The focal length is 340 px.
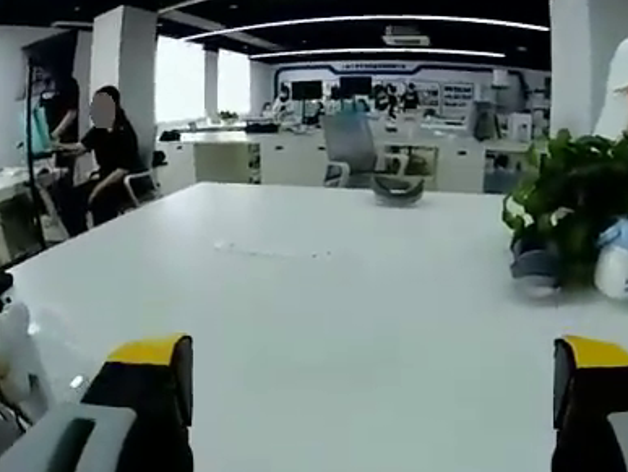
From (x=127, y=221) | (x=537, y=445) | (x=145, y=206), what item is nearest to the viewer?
(x=537, y=445)

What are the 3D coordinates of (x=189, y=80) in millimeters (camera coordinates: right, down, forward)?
(-2318, -2627, 5343)

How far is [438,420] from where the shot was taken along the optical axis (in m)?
0.31

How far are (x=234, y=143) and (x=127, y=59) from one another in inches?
91.04

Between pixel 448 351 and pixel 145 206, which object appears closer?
pixel 448 351

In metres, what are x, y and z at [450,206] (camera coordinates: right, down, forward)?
(0.416, -0.085, 0.991)

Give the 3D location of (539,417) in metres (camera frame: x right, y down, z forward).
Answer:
(0.225, 0.208, 0.271)

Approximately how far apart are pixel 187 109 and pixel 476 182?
16.051 feet

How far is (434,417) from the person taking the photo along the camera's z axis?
0.31 metres

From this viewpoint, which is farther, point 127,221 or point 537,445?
point 127,221

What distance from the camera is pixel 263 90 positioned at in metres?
6.11

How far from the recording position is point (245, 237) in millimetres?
822

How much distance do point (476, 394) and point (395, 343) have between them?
0.14 meters

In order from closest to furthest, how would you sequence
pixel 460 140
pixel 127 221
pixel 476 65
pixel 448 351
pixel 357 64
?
pixel 448 351 < pixel 127 221 < pixel 460 140 < pixel 476 65 < pixel 357 64

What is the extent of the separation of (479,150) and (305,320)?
2.58m

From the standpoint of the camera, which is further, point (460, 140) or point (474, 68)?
point (474, 68)

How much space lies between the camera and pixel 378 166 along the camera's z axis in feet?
9.04

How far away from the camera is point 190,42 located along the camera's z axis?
514.1cm

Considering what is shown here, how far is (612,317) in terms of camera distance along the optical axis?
383mm

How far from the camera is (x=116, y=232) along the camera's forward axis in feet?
2.81

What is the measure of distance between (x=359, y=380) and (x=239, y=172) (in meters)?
3.64

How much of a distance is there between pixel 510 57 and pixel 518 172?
3060 mm

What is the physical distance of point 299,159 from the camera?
291.1 cm
